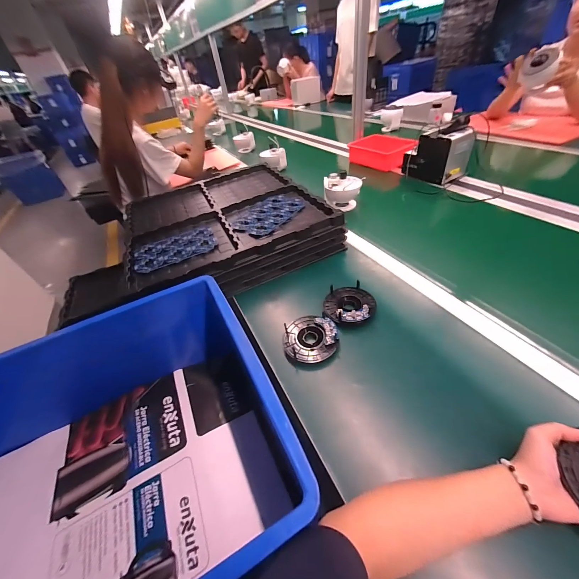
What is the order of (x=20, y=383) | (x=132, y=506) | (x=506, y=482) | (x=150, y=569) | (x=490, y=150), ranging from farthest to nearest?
(x=490, y=150) → (x=20, y=383) → (x=132, y=506) → (x=150, y=569) → (x=506, y=482)

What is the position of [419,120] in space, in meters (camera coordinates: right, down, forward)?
(0.740, -0.962, 1.456)

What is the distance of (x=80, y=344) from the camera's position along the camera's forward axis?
0.55m

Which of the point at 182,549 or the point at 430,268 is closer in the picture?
the point at 182,549

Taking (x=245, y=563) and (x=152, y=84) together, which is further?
(x=152, y=84)

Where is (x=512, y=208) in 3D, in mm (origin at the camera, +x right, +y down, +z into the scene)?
(655, -239, 751)

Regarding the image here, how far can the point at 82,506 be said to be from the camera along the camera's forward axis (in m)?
0.42

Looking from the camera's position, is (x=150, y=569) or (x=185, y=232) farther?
(x=185, y=232)

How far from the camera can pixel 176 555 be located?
1.189 feet

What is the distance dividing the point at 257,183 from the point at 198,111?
55.5 centimetres

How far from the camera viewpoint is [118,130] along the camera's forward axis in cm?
108.6

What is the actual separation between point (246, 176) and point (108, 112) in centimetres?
65.2

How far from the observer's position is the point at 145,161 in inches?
43.31

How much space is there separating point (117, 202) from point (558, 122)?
2.08 meters

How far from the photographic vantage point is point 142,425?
50.4 cm

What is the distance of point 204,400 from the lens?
1.747 ft

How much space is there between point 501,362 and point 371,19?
8.685 ft

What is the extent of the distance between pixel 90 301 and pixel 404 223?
1.33 m

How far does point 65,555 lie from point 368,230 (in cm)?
118.3

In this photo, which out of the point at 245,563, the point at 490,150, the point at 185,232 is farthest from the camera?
the point at 490,150

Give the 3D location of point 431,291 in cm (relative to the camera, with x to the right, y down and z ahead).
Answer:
(30.3, 0.4, 54.5)

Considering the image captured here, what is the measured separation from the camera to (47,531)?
404 mm

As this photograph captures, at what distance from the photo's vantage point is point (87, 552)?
0.38 m
